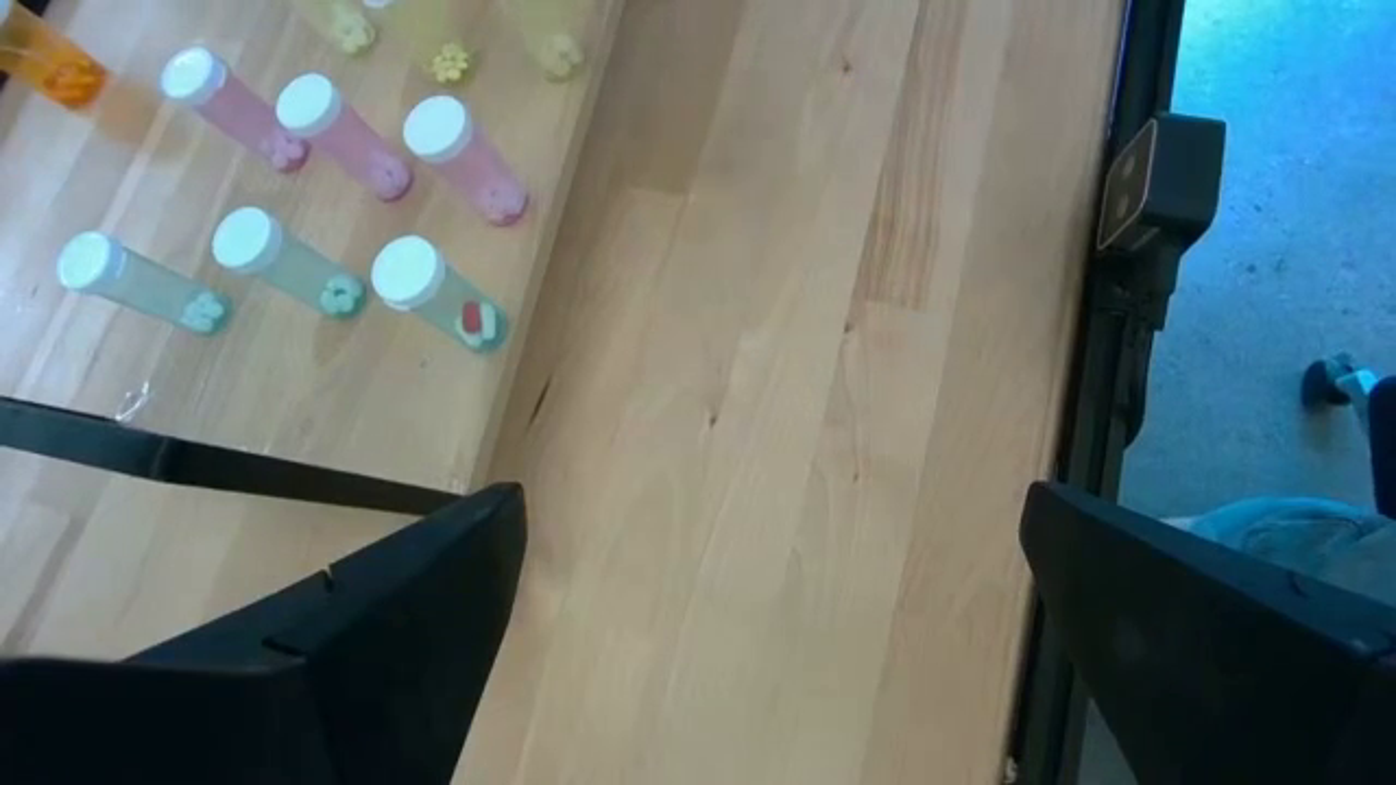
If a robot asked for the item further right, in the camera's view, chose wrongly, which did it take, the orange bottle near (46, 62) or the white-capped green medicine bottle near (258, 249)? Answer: the orange bottle
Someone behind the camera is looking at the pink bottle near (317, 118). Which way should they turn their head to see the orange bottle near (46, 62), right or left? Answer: left
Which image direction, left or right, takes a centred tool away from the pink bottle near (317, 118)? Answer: right
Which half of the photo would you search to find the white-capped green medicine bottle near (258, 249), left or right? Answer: left
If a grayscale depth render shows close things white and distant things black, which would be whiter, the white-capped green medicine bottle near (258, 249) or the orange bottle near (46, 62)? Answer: the white-capped green medicine bottle
